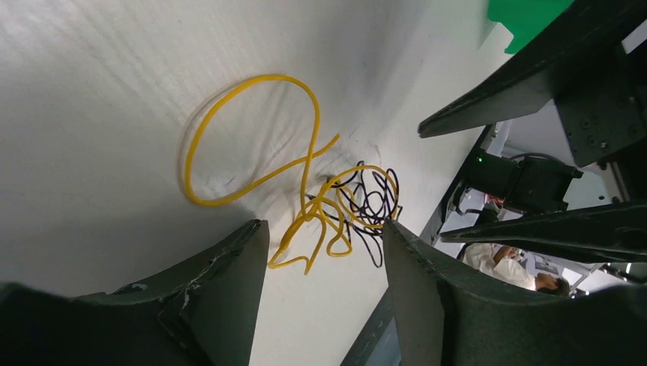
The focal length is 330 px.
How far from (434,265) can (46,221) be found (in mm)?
100

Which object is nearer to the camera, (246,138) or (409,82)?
(246,138)

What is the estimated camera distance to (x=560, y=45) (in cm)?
13.9

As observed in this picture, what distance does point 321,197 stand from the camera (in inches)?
6.82

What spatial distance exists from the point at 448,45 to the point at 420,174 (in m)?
0.121

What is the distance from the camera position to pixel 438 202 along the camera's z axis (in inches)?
17.52

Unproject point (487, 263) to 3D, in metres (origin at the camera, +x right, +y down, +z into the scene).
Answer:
(1.425, 0.686, 2.934)

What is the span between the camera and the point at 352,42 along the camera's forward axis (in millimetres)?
155

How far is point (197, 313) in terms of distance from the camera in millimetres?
70

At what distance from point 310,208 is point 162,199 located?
0.081 metres

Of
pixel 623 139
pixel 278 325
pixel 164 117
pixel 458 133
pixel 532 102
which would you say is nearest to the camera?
pixel 164 117

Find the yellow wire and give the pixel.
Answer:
(303, 191)

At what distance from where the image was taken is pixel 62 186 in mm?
80

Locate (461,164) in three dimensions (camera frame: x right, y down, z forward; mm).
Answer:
(192, -32, 478)

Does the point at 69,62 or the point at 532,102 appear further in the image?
the point at 532,102

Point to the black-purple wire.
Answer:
(374, 205)

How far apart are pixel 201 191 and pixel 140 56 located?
0.048 m

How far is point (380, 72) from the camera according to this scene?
187 mm

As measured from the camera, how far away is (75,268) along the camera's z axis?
0.091m
